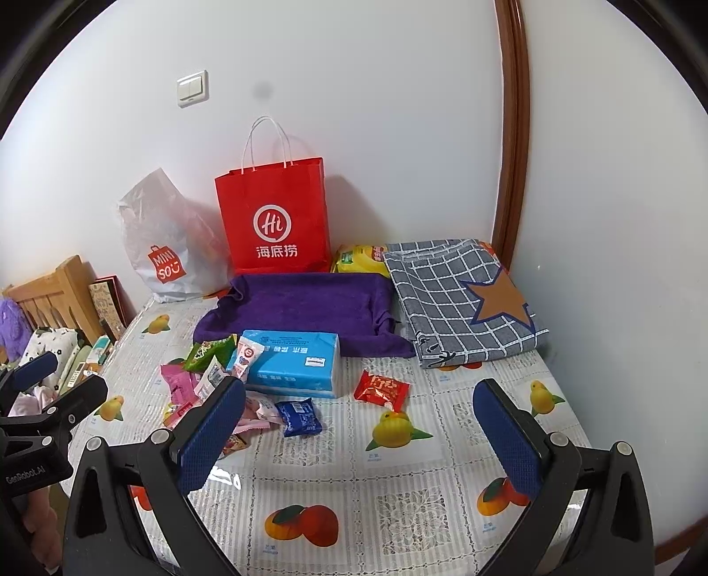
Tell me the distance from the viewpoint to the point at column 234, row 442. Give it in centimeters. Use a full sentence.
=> Measured from the camera, the point at column 234, row 442 is 29.5 cm away.
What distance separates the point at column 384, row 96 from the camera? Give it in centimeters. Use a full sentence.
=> The point at column 384, row 96 has a depth from the camera of 49.3 cm.
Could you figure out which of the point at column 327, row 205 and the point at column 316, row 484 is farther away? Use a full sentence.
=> In terms of distance to the camera, between the point at column 327, row 205 and the point at column 316, row 484 the larger belongs to the point at column 327, row 205.
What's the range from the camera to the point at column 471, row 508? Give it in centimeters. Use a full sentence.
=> The point at column 471, row 508 has a depth from the camera of 22.8 cm.
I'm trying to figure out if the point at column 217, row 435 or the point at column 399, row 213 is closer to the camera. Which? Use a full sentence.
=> The point at column 217, row 435 and the point at column 399, row 213 differ in depth, and the closer of them is the point at column 217, row 435.
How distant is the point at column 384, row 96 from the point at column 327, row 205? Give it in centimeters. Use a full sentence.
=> The direct distance between the point at column 327, row 205 and the point at column 384, row 96 works out to 30.5 cm.
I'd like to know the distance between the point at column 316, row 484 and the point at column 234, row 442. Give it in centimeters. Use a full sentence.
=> As the crow flies, the point at column 316, row 484 to the point at column 234, row 442 is 12.2 cm.
